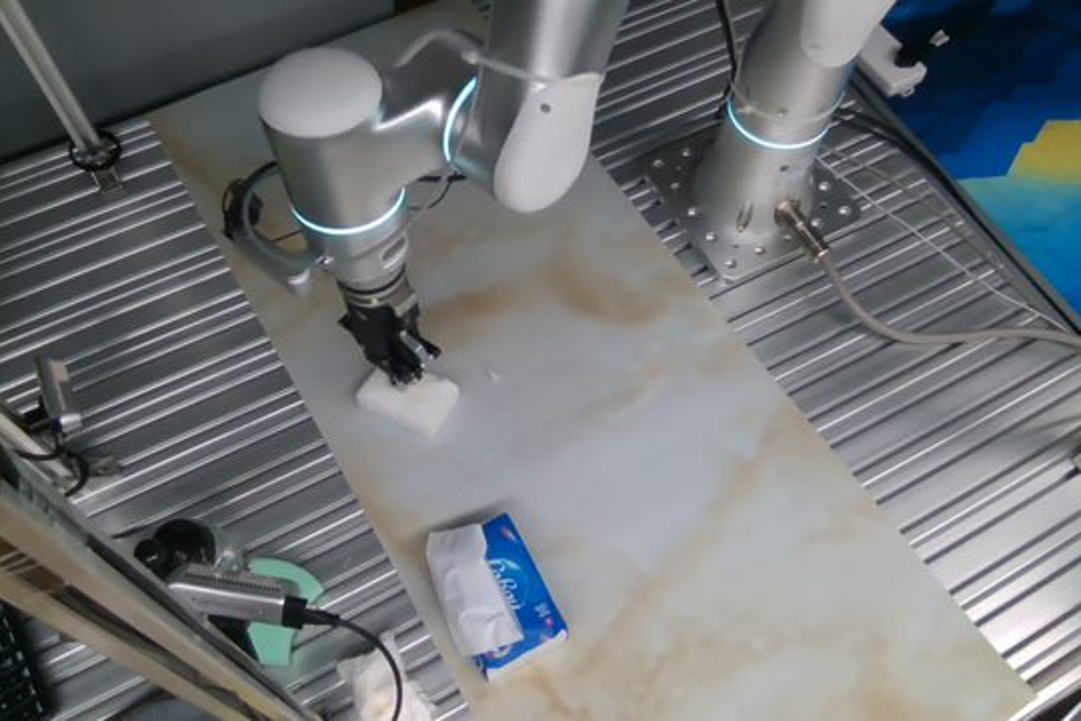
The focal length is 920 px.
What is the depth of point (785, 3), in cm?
92.5
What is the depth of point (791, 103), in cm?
101.8
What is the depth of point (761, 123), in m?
1.059
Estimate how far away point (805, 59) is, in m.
0.960
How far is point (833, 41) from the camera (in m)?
0.933
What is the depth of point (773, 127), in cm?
105.5
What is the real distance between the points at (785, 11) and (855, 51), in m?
0.097
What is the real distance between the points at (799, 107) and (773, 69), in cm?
5.7
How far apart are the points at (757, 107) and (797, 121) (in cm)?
4.8
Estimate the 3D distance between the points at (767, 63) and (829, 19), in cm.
10.5
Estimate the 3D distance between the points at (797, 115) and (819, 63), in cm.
7.8
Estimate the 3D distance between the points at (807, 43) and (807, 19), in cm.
3.6
